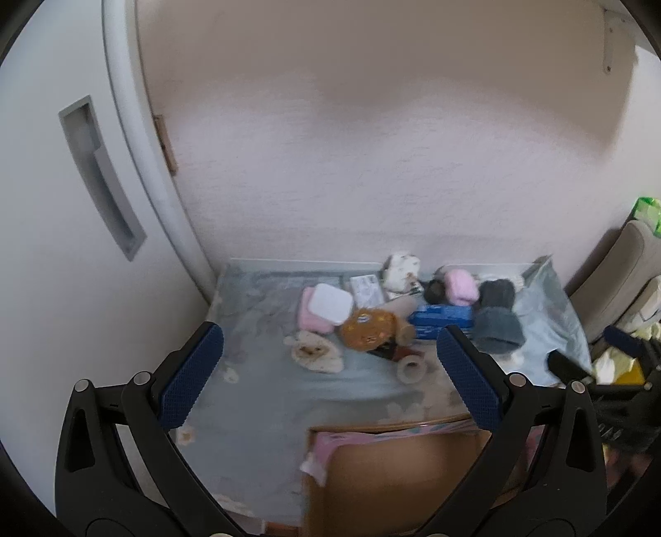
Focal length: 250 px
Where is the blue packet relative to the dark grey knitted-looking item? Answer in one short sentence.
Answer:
The blue packet is next to the dark grey item, to its left.
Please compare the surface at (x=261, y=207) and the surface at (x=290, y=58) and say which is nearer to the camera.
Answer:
surface at (x=290, y=58)
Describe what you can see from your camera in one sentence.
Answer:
Black gripper jaws with blue pads reach towards a pile of small soft items and packets on a covered surface against a white wall, with an open cardboard box in front.
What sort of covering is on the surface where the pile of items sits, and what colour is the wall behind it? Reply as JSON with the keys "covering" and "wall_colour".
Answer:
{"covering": "patterned cloth or plastic sheet", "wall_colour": "white"}
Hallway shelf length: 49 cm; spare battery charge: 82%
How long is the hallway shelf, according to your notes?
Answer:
49 cm
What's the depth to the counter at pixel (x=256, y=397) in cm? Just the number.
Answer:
33.2
